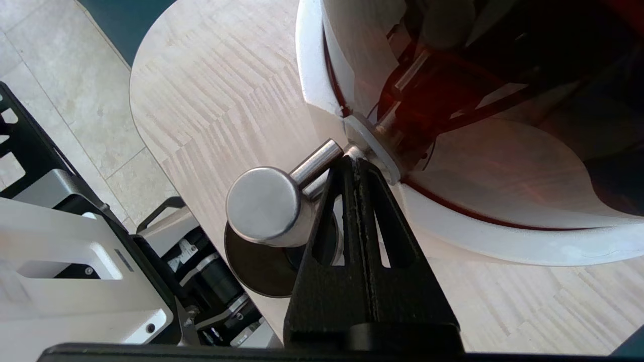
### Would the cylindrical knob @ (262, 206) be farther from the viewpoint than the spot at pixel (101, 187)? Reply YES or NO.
NO

